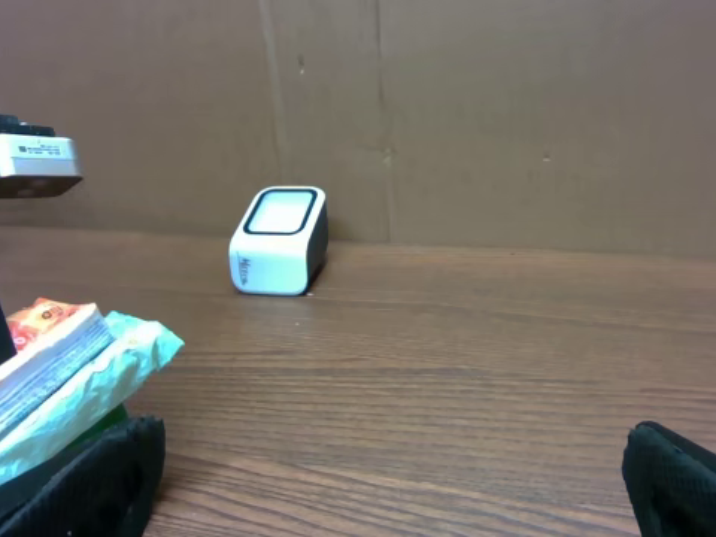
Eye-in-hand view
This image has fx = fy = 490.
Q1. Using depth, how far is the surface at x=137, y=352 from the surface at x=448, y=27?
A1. 45.6 centimetres

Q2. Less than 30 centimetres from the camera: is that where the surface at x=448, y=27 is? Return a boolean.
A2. False

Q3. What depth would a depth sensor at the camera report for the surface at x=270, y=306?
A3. 52.2 centimetres

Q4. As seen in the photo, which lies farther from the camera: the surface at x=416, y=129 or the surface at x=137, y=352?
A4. The surface at x=416, y=129

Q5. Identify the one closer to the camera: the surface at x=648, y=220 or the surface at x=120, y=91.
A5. The surface at x=648, y=220

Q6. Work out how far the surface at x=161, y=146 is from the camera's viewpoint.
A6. 70.3 centimetres

